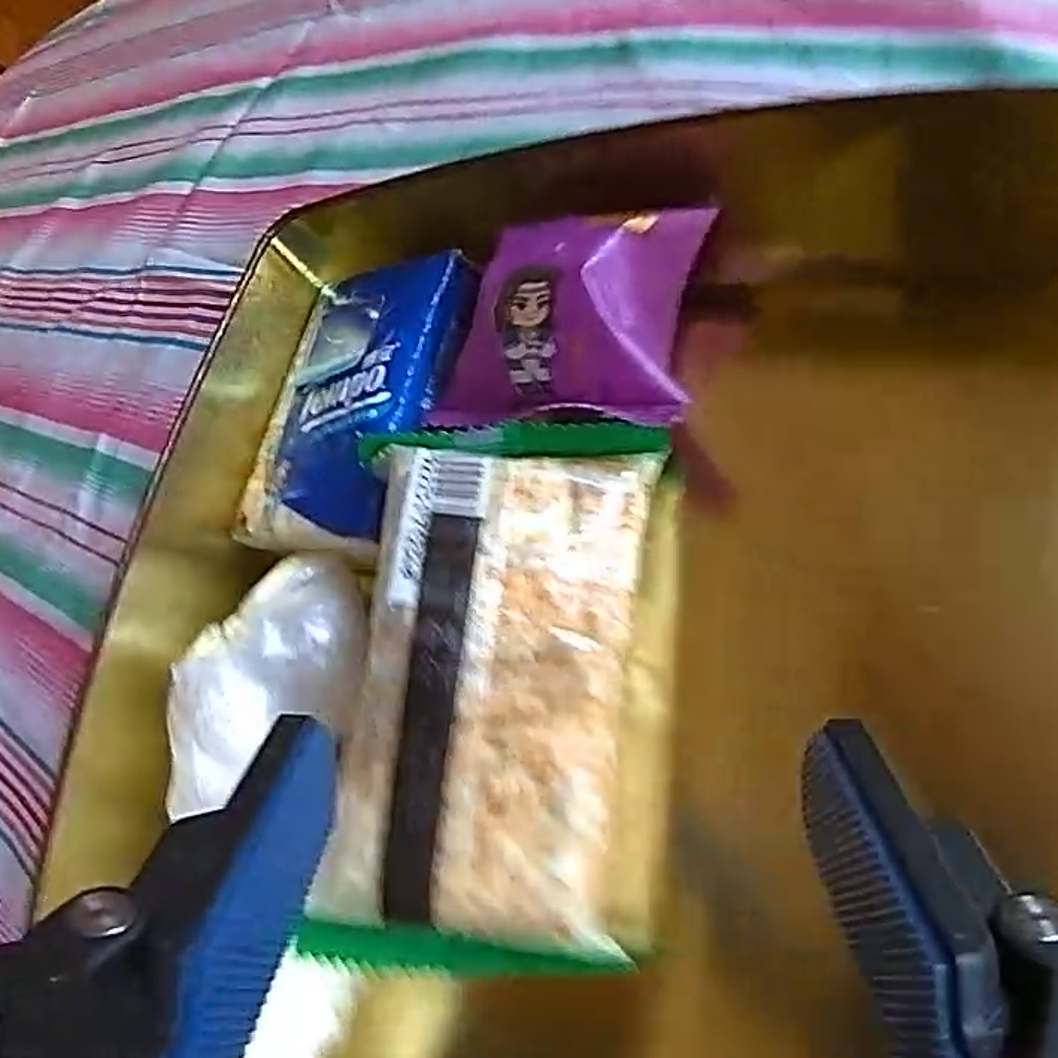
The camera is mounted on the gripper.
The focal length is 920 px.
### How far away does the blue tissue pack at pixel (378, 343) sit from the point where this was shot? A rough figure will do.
8 inches

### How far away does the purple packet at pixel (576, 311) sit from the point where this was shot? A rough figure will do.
7 inches

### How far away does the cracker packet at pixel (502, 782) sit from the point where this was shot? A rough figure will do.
6 inches

